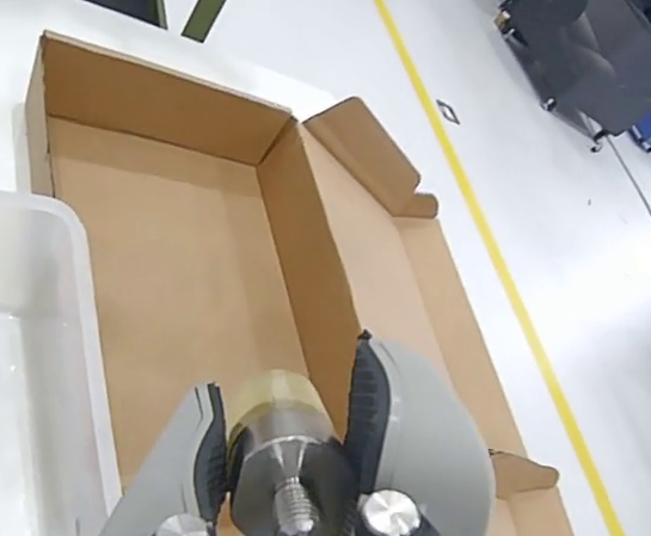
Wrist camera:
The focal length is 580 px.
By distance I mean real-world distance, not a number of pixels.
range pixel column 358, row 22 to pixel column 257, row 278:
2.3 m
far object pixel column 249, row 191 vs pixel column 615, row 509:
pixel column 615, row 509
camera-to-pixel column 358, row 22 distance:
2.6 m
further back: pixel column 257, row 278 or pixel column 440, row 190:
pixel column 440, row 190
